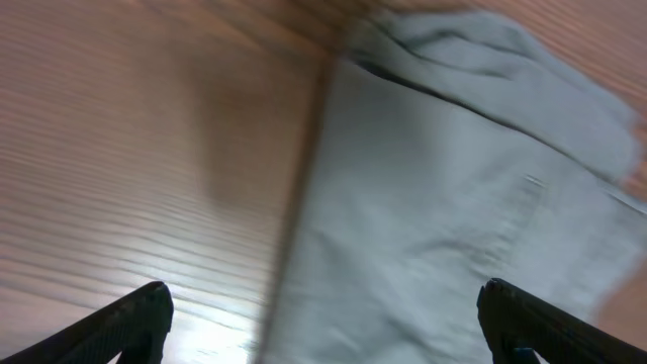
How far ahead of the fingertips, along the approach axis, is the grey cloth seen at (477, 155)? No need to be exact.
Roughly 17 cm ahead of the tips.

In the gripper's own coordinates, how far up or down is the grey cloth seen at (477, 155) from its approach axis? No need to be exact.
Go 2 cm down.

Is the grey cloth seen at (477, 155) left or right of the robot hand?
Hmm, right.

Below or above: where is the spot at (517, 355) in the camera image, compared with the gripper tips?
In the camera image, the spot at (517, 355) is below the gripper tips.

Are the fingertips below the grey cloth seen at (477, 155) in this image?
Yes.

